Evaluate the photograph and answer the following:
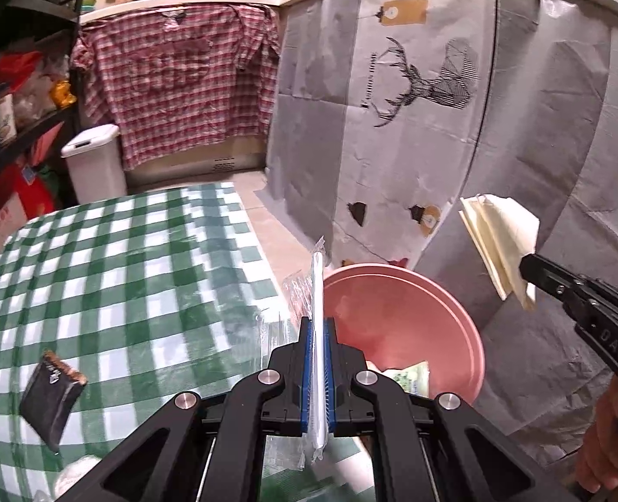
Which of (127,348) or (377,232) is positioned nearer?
(127,348)

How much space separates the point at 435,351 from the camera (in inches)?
14.35

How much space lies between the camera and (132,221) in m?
0.338

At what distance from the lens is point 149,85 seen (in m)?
0.720

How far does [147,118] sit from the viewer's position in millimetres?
793

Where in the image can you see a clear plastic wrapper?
(314, 287)

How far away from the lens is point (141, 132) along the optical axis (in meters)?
0.804

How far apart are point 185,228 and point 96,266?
13.7 centimetres

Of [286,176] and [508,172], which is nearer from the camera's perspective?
[508,172]

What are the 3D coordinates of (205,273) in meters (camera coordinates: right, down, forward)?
(-0.115, 0.025, 0.282)

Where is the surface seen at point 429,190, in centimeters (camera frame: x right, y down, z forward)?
(20.8, -10.7, 42.3)

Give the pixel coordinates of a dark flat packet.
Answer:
(53, 392)

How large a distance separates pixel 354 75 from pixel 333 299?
461 mm

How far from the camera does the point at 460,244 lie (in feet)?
1.076

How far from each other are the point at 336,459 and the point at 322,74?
744mm

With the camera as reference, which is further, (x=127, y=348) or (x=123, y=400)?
(x=127, y=348)

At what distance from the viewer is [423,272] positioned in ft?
1.344

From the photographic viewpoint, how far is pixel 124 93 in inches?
26.86

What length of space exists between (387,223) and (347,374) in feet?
1.592
